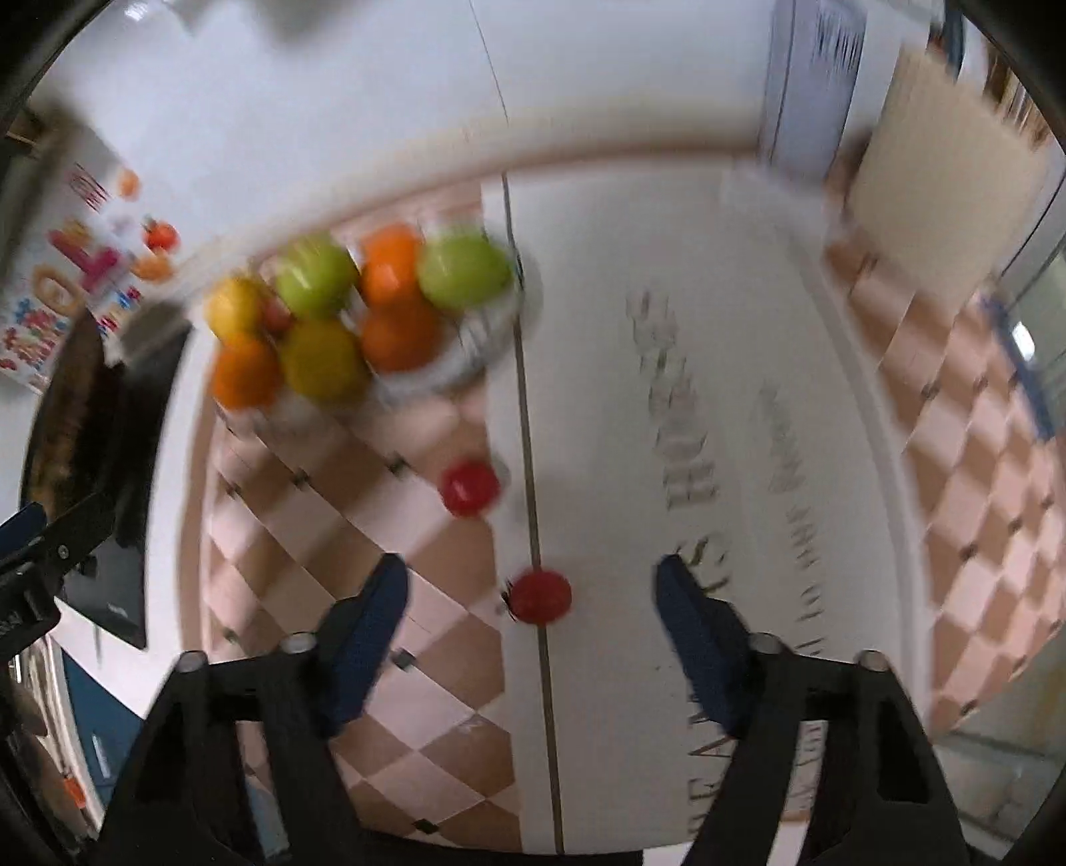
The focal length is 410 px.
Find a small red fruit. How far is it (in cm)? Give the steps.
Position in the image: (541, 596)
Opposite edges: (508, 611), (567, 581)
Apparent size = sqrt((567 - 508)**2 + (611 - 581)**2) = 66 px
Physical size ~ 3.2 cm
Depth = focal length * physical size / apparent size = 410 * 3.2 / 66 = 19.9 cm
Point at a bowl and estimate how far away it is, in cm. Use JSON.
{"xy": [480, 340], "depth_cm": 24.7}
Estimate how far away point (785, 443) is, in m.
0.206
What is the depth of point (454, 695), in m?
0.199
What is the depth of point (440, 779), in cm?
18.2
